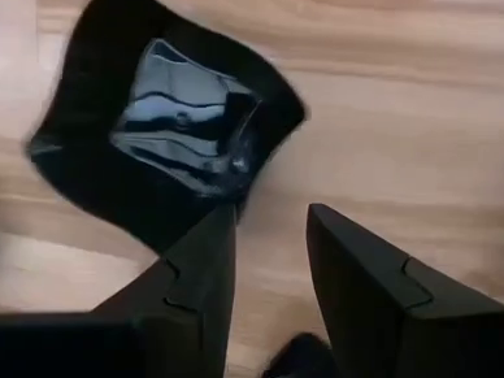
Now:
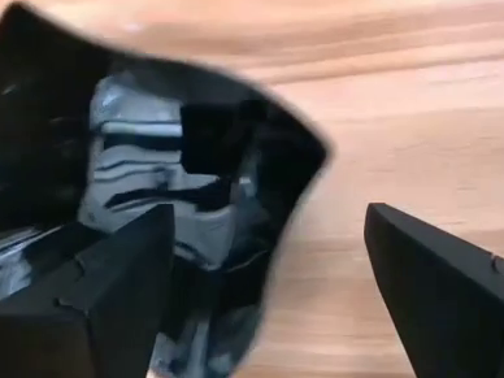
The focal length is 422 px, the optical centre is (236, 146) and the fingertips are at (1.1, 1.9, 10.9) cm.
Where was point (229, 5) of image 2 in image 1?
[260, 7]
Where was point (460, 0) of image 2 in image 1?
[415, 39]
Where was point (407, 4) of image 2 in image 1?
[379, 34]
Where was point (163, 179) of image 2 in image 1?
[184, 121]
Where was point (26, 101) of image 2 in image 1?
[104, 45]
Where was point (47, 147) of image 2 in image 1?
[104, 82]
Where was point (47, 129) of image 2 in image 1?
[109, 66]
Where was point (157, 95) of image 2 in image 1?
[193, 59]
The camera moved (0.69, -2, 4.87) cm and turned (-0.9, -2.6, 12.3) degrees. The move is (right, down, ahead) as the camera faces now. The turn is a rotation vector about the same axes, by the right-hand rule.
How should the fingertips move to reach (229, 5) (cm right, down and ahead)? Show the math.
In image 1: (260, 7)
Lens distortion: small
Corrected for the turn = (260, 7) rotated by (0.9, 2.6, -12.3) degrees = (248, -5)
Parallax in x = 248 - 229 = 19 px
Pixels from centre = 248 - 236 = 12 px
Depth = (focal length × move right - pixels from centre × move ahead) / parallax = (422 × 0.69 - 12 × 4.87) / 19 = (291.18 - 58.44) / 19 = 232.74 / 19 = 12.2 cm
Right of the camera = (x - centre x) × depth / focal length = (229 - 236) × 12.2 / 422 = -0.2 cm
Down from the camera = (y - centre y) × depth / focal length = (5 - 146) × 12.2 / 422 = -4.1 cm
Offset = (right, down, depth) - fingertips = (-0.2, -4.1, 12.2) - (1.1, 1.9, 10.9) = (-1.3, -6.0, 1.3) cm
Between the fingers? no
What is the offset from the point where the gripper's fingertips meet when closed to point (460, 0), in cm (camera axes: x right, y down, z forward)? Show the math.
In image 1: (415, 39)
Lens distortion: small
Corrected for the turn = (415, 39) rotated by (0.9, 2.6, -12.3) degrees = (410, -9)
Parallax in x = 410 - 460 = -50 px
Pixels from centre = 410 - 236 = 174 px
Depth = (focal length × move right - pixels from centre × move ahead) / parallax = (422 × 0.69 - 174 × 4.87) / (-50) = (291.18 - 847.38) / (-50) = -556.2 / (-50) = 11.1 cm
Right of the camera = (x - centre x) × depth / focal length = (460 - 236) × 11.1 / 422 = 5.9 cm
Down from the camera = (y - centre y) × depth / focal length = (0 - 146) × 11.1 / 422 = -3.8 cm
Offset = (right, down, depth) - fingertips = (5.9, -3.8, 11.1) - (1.1, 1.9, 10.9) = (4.8, -5.7, 0.2) cm
Between the fingers? no
